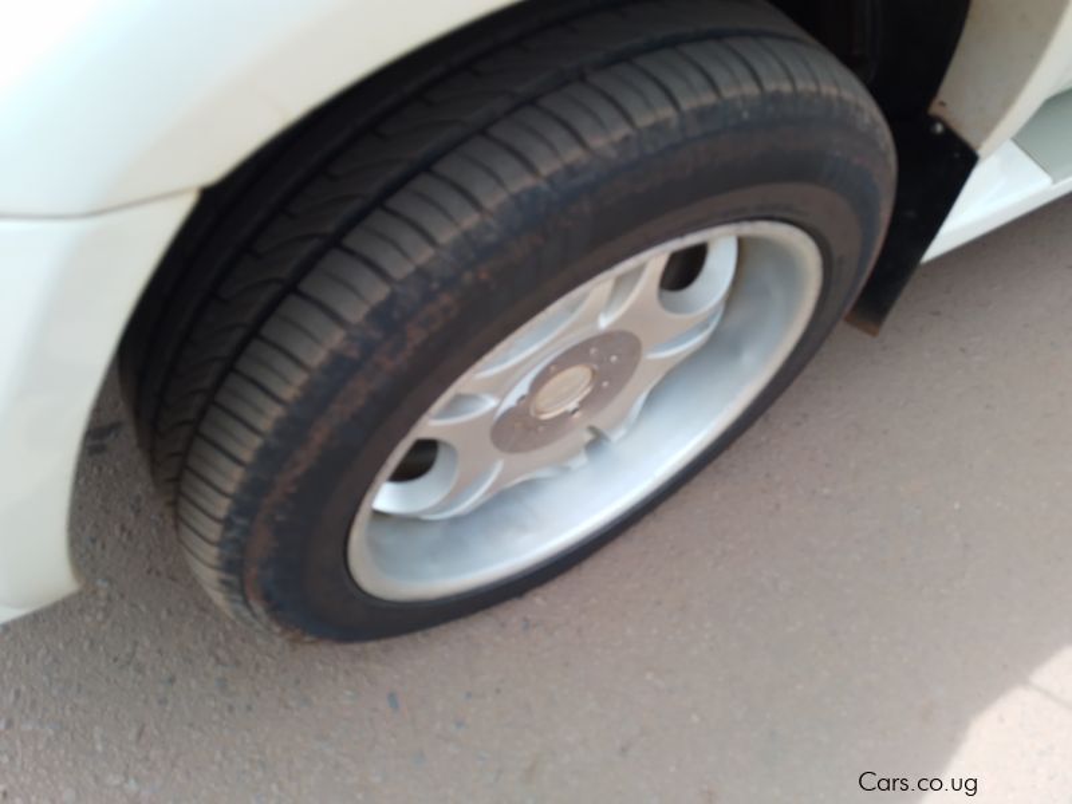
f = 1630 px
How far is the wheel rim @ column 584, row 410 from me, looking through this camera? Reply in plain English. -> 1.40 m from the camera.
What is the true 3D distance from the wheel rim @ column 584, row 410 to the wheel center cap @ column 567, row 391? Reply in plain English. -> About 0.05 m, straight-line.
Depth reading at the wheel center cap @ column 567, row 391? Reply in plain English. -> The wheel center cap @ column 567, row 391 sits about 1.36 m away.
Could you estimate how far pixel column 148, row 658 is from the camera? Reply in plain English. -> It's roughly 1.44 m from the lens.
